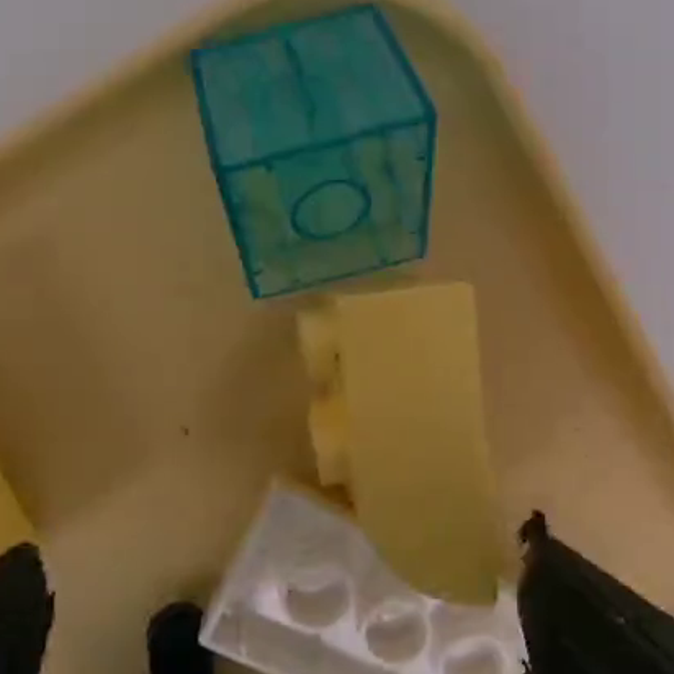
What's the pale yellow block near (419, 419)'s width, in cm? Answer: 2.6 cm
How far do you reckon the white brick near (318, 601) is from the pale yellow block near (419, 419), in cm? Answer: 4.4 cm
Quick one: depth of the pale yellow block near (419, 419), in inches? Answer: 3.6 in
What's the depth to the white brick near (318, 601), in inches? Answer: 4.5 in
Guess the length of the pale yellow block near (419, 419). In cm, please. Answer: 4.4 cm
